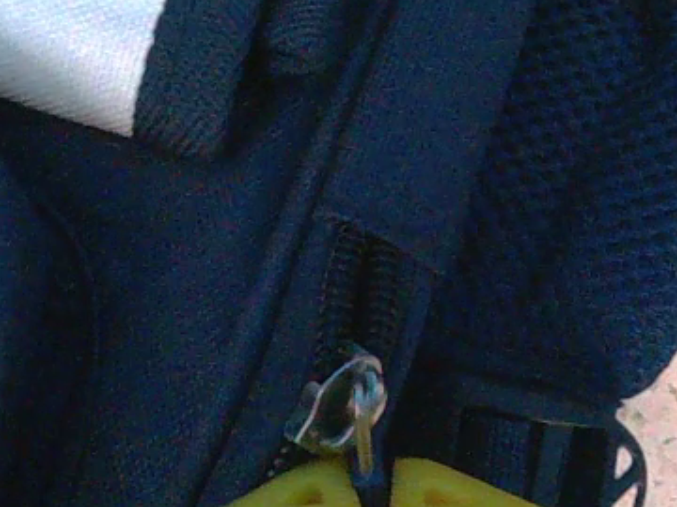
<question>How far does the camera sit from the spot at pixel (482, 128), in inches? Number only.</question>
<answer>4.1</answer>
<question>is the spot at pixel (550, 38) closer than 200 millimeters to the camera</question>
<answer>Yes</answer>
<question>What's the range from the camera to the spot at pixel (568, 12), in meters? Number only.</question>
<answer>0.117</answer>
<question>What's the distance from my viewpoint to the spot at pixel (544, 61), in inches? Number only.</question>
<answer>4.6</answer>
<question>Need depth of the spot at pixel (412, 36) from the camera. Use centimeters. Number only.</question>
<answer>10.0</answer>
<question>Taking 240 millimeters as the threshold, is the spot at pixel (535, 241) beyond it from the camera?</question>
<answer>No</answer>
